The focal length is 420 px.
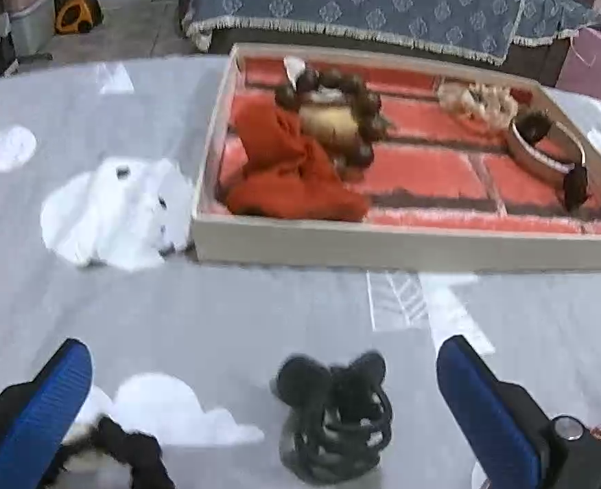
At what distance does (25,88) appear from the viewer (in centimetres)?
34.3

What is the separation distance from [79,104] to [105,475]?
12.26 inches

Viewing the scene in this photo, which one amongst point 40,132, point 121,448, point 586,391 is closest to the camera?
point 121,448

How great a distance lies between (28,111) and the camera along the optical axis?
1.026 feet

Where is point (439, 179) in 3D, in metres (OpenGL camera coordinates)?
(0.104, 0.047, -0.300)

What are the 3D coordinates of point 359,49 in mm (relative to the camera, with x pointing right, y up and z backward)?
(235, 724, -1455)

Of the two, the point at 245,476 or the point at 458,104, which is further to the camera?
the point at 458,104

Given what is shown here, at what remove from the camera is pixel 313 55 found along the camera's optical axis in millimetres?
377

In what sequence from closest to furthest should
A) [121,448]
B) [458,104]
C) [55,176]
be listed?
[121,448] < [55,176] < [458,104]

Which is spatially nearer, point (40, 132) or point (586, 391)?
point (586, 391)

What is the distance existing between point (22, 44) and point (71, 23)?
0.479 m

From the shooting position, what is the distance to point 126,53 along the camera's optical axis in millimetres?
2138

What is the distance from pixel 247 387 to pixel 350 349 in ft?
0.177

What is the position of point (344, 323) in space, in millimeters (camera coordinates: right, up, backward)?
(23, -40, -213)

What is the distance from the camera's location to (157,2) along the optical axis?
9.379 feet

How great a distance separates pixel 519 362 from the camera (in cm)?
20.3

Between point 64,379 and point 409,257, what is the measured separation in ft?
0.610

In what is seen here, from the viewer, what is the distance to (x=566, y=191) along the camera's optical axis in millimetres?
291

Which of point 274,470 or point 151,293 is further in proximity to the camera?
point 151,293

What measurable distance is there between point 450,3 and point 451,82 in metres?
1.296

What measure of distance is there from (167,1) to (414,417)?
3.540 m

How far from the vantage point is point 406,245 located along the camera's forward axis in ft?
0.728

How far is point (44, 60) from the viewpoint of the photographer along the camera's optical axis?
205.3 centimetres
